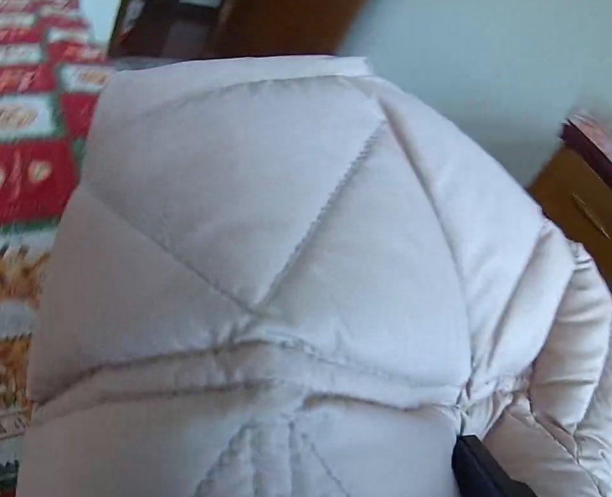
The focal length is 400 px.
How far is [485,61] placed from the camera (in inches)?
53.03

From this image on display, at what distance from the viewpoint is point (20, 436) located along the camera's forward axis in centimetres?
10.3

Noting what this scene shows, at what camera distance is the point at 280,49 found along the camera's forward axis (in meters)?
1.992

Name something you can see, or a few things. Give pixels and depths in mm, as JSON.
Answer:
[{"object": "pale pink quilted jacket", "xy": [262, 344], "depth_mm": 76}]

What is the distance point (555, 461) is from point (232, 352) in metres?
0.115

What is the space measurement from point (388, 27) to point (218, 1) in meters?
2.513

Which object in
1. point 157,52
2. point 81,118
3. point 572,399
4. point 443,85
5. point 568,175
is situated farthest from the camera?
point 157,52

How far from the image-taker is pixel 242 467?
0.062 m

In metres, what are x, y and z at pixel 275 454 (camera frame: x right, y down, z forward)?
(-0.005, 0.038, 0.065)

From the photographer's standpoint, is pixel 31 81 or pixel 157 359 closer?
pixel 157 359

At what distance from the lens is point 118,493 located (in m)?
0.054

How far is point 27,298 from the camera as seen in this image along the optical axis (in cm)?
14.4

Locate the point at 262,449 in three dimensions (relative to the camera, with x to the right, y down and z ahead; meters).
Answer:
(-0.008, 0.037, 0.065)

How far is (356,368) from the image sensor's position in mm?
84

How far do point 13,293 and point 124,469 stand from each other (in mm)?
132

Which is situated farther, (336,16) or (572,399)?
(336,16)

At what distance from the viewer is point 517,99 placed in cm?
128.1

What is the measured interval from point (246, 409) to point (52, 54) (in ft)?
1.492
